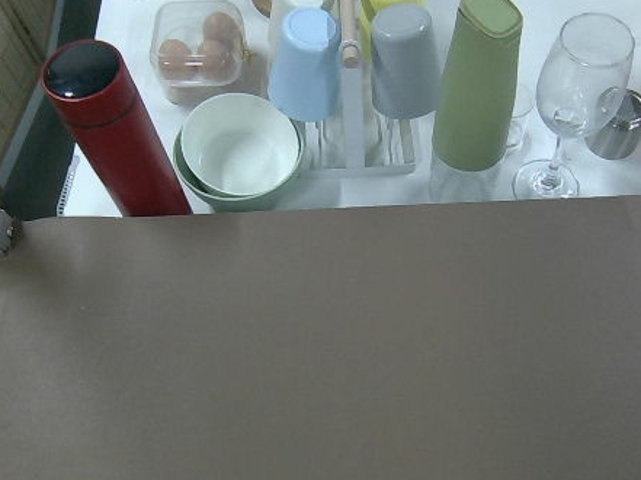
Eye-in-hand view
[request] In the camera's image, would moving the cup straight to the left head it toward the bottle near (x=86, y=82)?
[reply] Yes
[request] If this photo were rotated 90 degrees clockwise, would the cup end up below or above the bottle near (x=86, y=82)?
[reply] Below
